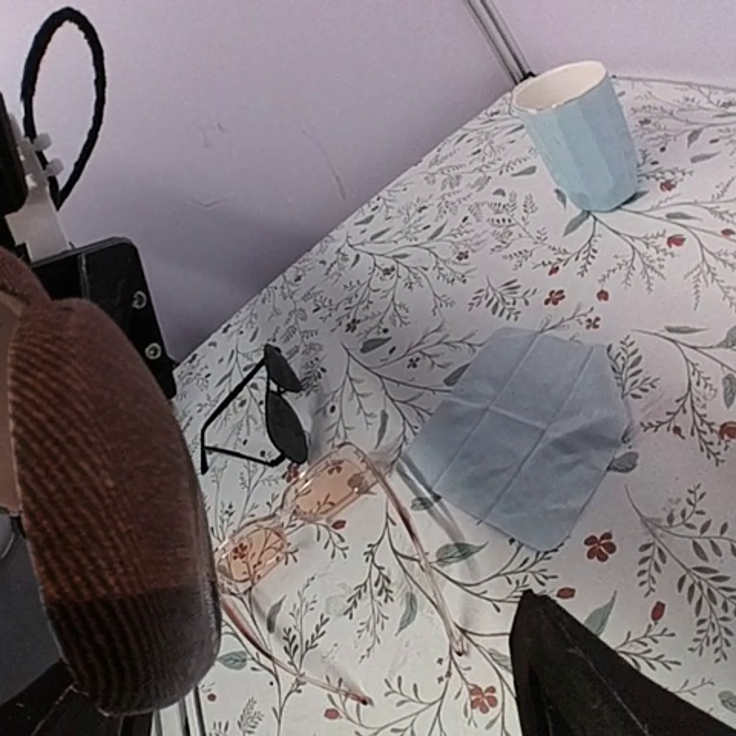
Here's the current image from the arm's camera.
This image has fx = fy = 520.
Hey, in this wrist-cam shot, is the blue cloth near (515,448) down or up from the pale blue cup? Format: JSON -> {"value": "down"}
which way from the jaws is the pale blue cup in the image, right or left? Format: JSON -> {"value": "right"}
With the gripper camera fixed, should the blue cloth near (515,448) be shifted right or left to centre it horizontally? Format: JSON -> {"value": "left"}
